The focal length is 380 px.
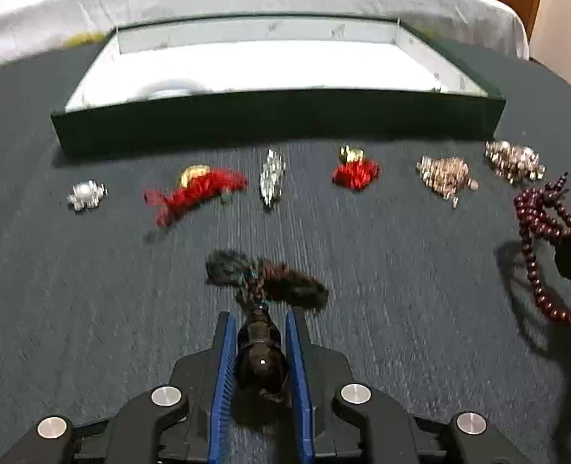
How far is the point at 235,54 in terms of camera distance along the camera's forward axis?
34.6cm

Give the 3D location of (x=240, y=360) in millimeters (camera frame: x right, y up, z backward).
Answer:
(-13, -40, -111)

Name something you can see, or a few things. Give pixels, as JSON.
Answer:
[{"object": "dark bead bracelet", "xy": [530, 250]}]

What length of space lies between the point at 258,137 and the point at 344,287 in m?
0.121

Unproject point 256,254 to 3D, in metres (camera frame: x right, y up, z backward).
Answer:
(-0.013, -0.010, -0.171)

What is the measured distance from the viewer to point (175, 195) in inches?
7.22

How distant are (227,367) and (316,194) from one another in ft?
0.423

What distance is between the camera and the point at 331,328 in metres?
0.147

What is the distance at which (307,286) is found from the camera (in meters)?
0.152

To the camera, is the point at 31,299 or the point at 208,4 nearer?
the point at 31,299

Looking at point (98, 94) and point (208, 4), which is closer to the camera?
point (98, 94)

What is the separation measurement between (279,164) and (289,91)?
48 mm

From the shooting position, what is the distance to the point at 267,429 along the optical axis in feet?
0.383

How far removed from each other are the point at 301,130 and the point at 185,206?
0.097 m

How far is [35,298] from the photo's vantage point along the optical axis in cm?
14.3

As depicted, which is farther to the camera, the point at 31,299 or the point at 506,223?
the point at 506,223

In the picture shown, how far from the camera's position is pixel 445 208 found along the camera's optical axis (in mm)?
202

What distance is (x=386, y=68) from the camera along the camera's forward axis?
0.343 metres
